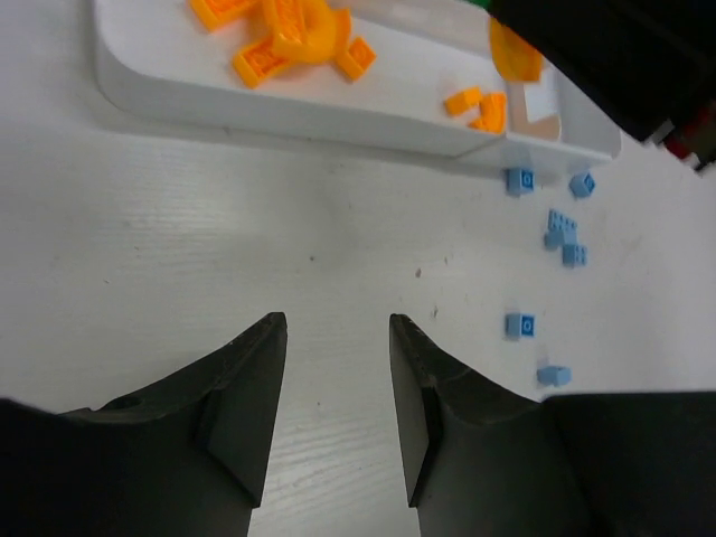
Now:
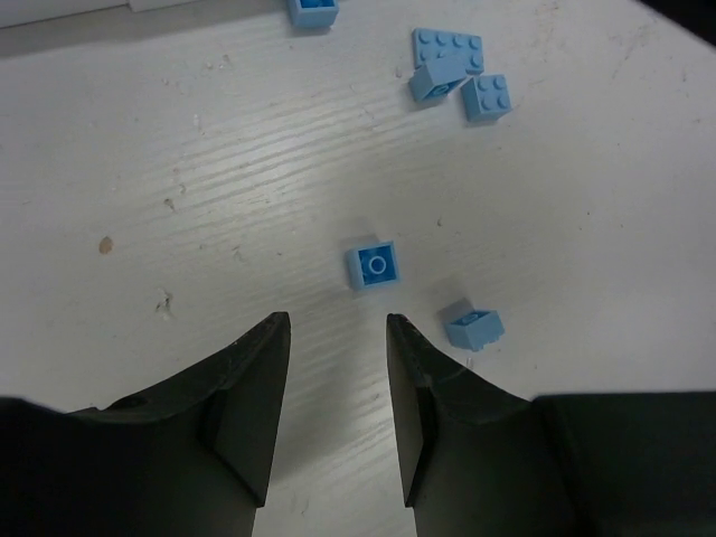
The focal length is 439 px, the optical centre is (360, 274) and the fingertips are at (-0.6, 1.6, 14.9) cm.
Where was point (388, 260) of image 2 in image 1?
[530, 325]
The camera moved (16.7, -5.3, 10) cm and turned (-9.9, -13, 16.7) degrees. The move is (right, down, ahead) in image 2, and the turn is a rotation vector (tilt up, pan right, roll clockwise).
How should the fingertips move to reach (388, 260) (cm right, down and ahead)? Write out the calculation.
In image 1: (530, 325)
Lens distortion: small
Without the rotation = (530, 325) rotated by (9.9, 13, -16.7) degrees = (655, 178)
Parallax in x = 655 - 388 = 267 px
Pixels from centre = 655 - 360 = 295 px
Depth = (focal length * move right - pixels from centre * move ahead) / parallax = (439 * 16.7 - 295 * 10) / 267 = (7331.3 - 2950) / 267 = 4381.3 / 267 = 16.4 cm
Right of the camera = (x - centre x) * depth / focal length = (388 - 360) * 16.4 / 439 = 1.0 cm
Down from the camera = (y - centre y) * depth / focal length = (260 - 274) * 16.4 / 439 = -0.5 cm
From the fingertips = (right, down, depth) - fingertips = (1.0, -0.5, 16.4) - (-0.6, 1.6, 14.9) = (1.6, -2.1, 1.5) cm
Between the fingers? no
